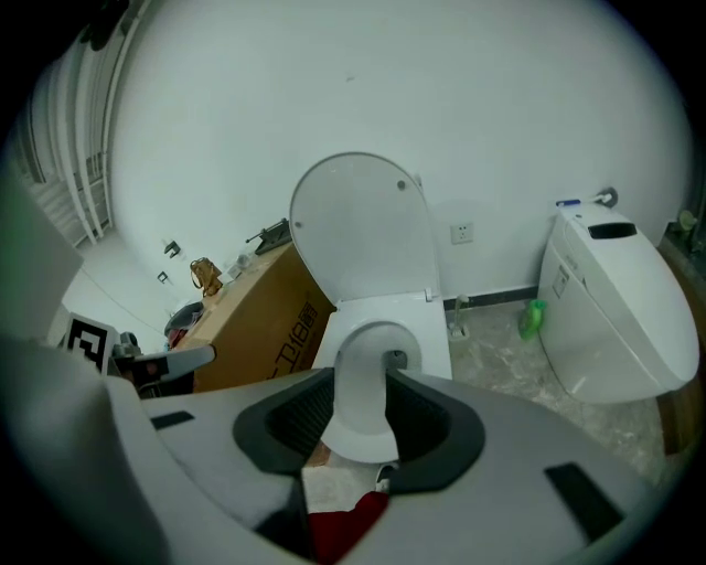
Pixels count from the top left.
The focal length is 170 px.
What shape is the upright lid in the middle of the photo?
It is a rounded oval.
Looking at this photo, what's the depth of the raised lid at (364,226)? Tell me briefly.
About 37.9 centimetres.
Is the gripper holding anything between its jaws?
No, the jaws are open with nothing held between them.
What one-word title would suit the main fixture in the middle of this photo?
Toilet
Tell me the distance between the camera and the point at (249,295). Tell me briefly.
Depth: 41.1 centimetres.
